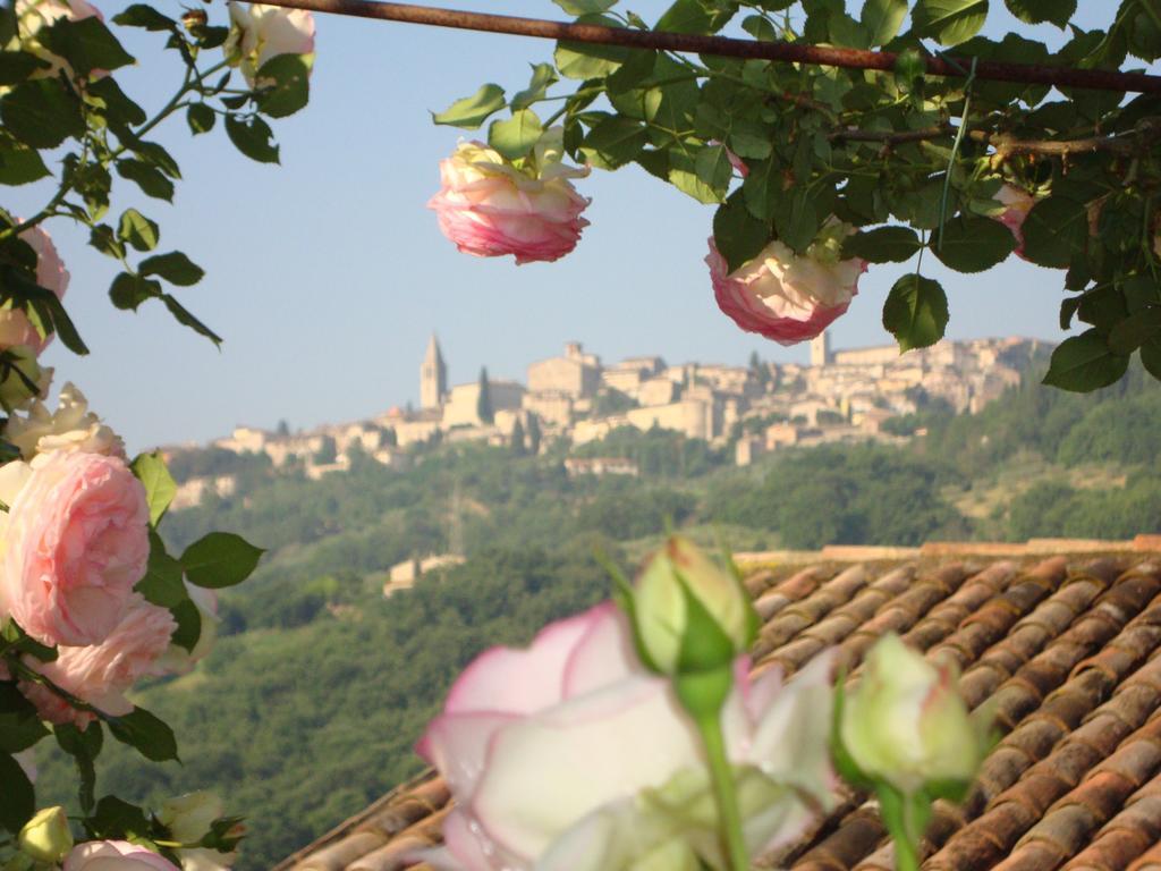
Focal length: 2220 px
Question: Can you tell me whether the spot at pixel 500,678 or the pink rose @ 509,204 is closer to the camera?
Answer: The spot at pixel 500,678

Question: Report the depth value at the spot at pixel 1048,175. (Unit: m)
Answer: 1.29 m

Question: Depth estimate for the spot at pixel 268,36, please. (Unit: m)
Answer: 1.39 m

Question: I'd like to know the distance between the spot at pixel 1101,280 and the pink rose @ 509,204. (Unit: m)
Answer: 0.36 m

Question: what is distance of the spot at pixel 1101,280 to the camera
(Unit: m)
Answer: 1.31 m

